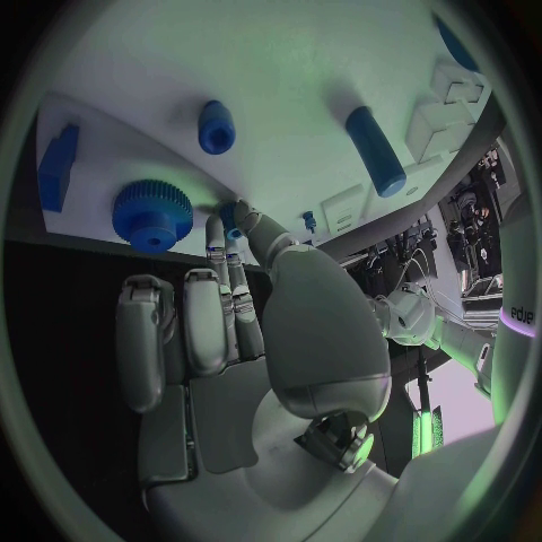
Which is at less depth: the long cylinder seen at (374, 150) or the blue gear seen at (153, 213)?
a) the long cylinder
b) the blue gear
a
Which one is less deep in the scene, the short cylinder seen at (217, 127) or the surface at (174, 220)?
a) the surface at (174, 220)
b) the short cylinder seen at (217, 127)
b
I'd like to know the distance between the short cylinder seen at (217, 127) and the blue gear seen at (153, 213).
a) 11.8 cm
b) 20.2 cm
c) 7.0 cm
c
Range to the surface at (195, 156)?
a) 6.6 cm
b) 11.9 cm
a
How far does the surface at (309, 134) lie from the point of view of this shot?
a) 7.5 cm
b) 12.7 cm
a
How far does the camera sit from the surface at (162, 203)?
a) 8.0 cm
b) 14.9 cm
a
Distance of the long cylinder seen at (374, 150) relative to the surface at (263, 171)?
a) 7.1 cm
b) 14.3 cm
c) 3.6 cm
a
